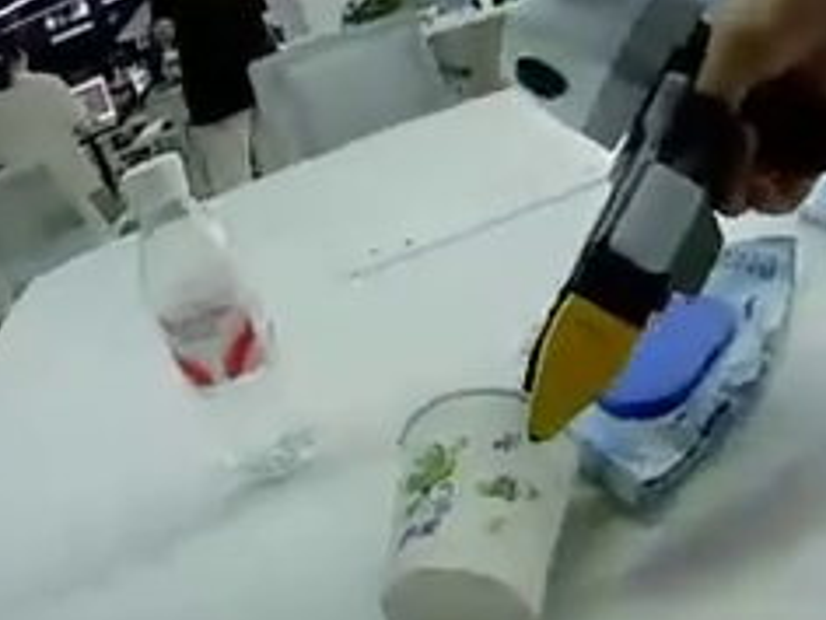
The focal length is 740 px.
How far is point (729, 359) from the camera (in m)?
0.334
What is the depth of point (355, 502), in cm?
35.6
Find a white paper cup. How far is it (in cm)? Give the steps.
Pixel: (477, 485)
Edge pixels: (395, 514), (559, 533)
Apparent size = sqrt((559 - 395)^2 + (533 - 514)^2) = 165 px
True size ≈ 5.7 cm
Distance from the camera = focal length * true size / apparent size = 740 * 5.7 / 165 = 25.6 cm
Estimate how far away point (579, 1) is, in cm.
23.8
